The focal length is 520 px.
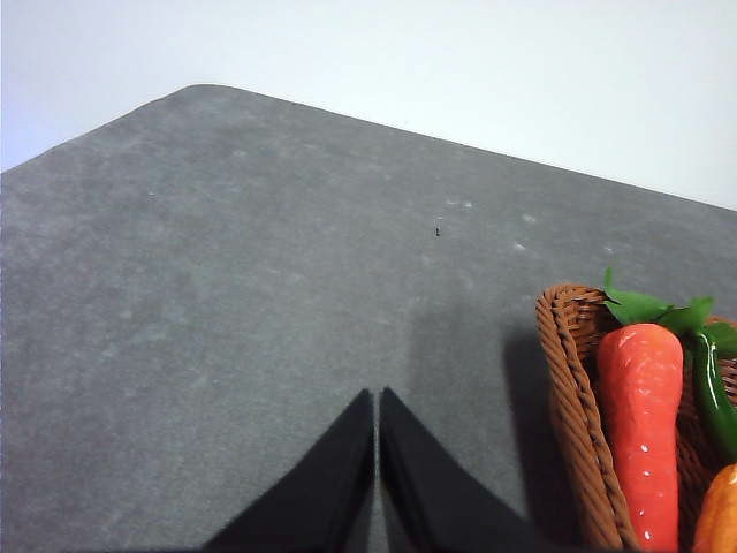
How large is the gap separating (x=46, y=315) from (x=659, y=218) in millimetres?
640

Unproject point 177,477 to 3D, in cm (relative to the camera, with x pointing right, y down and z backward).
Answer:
(-9.1, 8.9, -23.2)

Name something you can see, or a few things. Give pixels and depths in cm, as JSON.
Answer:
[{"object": "grey table", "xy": [232, 288], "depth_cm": 35.4}]

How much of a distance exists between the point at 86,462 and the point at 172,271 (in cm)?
15.3

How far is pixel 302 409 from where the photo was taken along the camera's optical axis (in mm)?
279

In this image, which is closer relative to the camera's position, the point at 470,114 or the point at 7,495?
the point at 7,495

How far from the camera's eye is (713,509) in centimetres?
22.3

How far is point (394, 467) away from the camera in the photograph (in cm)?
9.2

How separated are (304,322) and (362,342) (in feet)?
0.132

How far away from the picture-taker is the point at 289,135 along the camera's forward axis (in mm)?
628

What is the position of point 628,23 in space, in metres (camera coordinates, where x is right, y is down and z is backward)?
(0.297, -0.306, -0.638)

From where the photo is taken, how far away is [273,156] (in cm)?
56.2

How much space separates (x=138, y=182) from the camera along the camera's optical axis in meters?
0.451

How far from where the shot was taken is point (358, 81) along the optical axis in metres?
0.709

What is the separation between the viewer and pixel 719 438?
0.279m

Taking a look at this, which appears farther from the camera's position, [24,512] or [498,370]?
[498,370]

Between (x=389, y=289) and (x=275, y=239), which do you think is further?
(x=275, y=239)

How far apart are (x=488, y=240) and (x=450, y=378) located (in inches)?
8.26
